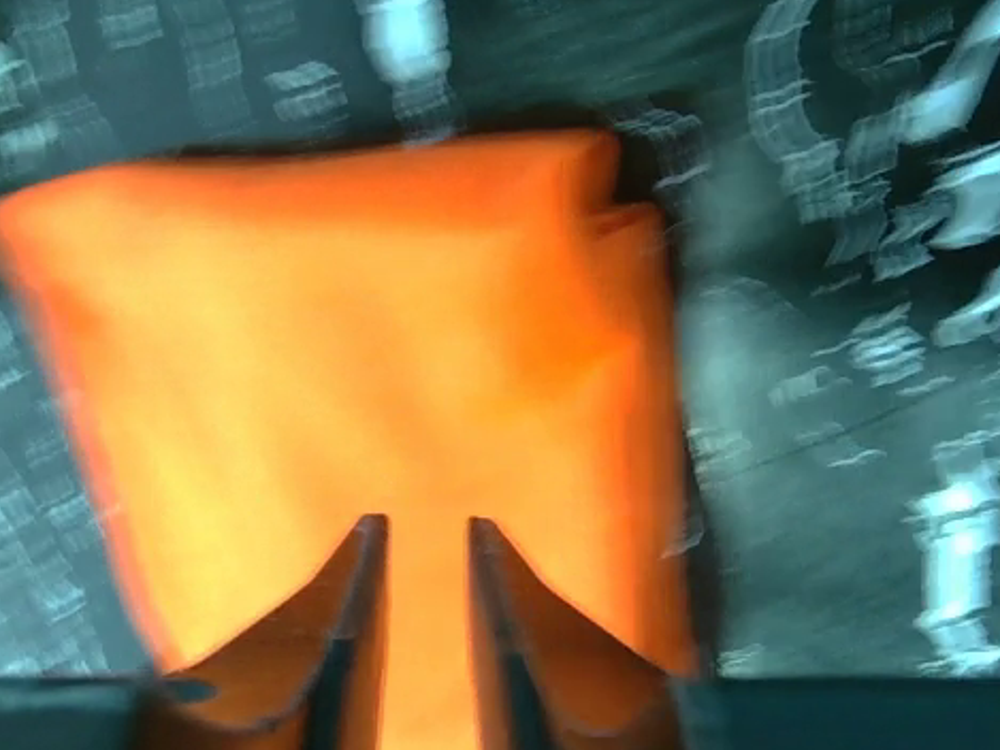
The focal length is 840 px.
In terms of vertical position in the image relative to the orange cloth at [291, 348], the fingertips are further down.
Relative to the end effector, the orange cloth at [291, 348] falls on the left.
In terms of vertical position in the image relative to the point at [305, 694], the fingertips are further up.
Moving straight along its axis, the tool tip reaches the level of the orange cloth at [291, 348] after 0.073 m.
